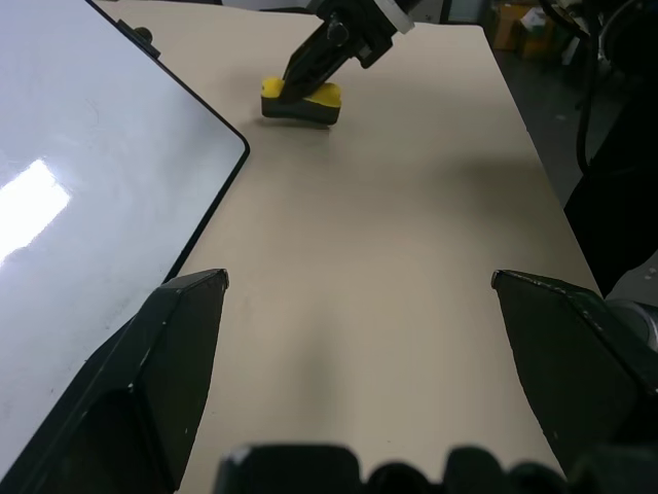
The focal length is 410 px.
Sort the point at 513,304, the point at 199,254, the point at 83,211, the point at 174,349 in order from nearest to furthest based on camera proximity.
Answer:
the point at 174,349, the point at 513,304, the point at 83,211, the point at 199,254

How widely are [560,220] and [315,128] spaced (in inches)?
8.34

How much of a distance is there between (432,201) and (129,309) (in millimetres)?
211

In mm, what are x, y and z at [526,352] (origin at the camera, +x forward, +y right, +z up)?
(88, 43, -22)

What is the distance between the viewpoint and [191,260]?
0.822 ft

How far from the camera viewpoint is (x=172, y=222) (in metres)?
0.236

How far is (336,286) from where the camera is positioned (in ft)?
0.778

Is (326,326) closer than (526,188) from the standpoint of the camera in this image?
Yes

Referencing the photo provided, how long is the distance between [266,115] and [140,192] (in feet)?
0.498

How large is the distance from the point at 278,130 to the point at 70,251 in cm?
21.1

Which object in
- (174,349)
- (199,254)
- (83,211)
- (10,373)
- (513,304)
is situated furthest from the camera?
(199,254)

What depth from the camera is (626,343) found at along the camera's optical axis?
65 mm

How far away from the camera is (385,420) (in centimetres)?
18.3

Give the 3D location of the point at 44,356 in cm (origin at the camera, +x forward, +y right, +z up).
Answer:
(16.4, -11.7, -4.3)

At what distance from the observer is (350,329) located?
0.216 metres

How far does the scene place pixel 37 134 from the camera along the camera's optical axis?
0.200 m

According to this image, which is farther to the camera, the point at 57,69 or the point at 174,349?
the point at 57,69

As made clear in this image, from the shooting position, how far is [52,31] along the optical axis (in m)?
0.235

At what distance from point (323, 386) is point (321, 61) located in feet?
0.778

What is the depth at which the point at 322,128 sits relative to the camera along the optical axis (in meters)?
0.359

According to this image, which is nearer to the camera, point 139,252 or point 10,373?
point 10,373

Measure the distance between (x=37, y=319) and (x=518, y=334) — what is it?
182 mm

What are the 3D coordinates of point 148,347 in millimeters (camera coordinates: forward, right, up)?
(63, -28, -15)
